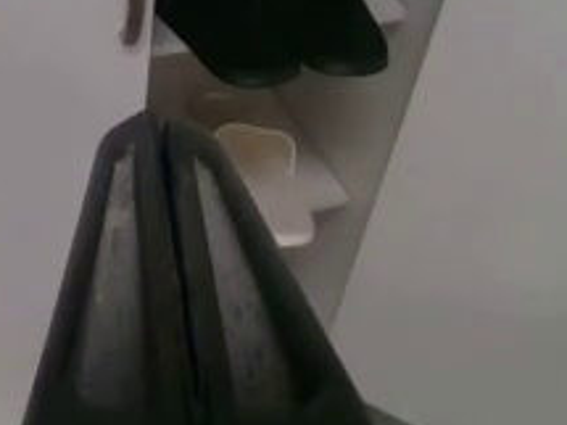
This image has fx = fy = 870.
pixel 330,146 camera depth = 809 mm
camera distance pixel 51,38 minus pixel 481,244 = -248 mm
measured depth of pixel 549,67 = 611 mm
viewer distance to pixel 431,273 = 750 mm
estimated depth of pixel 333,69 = 593 mm
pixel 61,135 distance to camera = 518 mm
